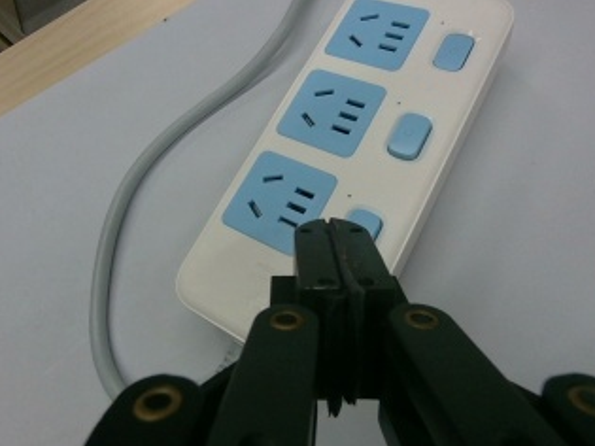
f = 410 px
Query: How wide must the gripper open to fit around the blue button @ (x=412, y=129)? A rough figure will do. Write numbers in words.
Result: one centimetre
Query: What distance separates the white power strip from the camera? A rough figure will do. Write numbers in words.
Result: fifteen centimetres
Query: Find the depth of the blue button @ (x=412, y=129). A rough figure will do. Write numbers in words.
Result: fifteen centimetres
